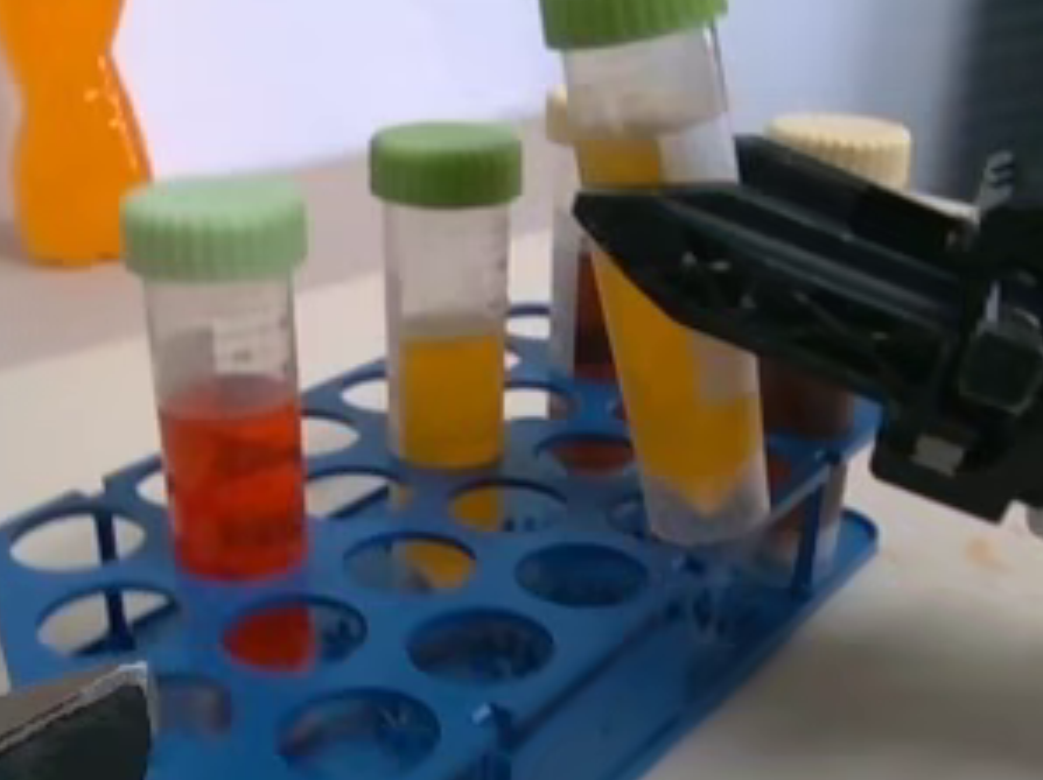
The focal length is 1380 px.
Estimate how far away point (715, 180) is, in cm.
25.8
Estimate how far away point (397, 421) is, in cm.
33.1
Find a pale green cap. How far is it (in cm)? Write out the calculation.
Position in the image: (428, 166)
Edge pixels: (372, 166), (519, 166)
Apparent size = 519 - 372 = 147 px
True size ≈ 3.1 cm
Distance = focal length · true size / apparent size = 1380 · 3.1 / 147 = 29.1 cm
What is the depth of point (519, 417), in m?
0.377
